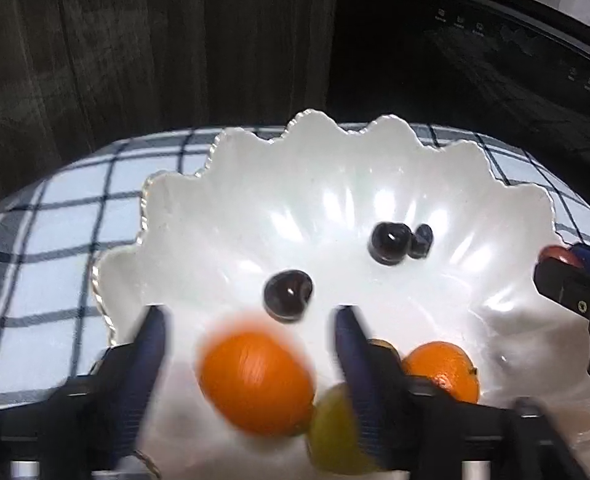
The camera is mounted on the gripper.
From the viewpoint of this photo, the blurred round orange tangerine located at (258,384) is 14 centimeters away.
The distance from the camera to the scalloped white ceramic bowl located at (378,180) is 27 centimeters.
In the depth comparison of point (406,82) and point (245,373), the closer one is point (245,373).
